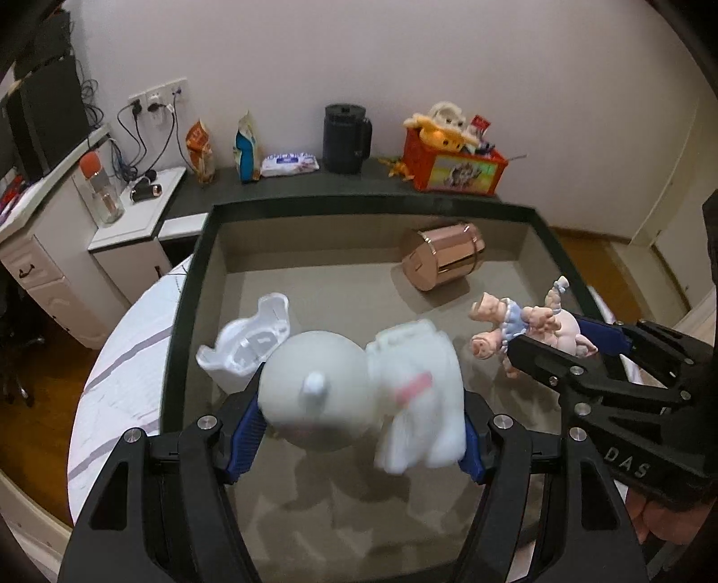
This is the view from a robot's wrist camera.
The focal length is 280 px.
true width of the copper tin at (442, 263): 1.6 inches
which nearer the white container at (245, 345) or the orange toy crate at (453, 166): The white container
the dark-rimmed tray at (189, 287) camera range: 5.3 inches
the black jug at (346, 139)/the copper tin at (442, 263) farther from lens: The black jug
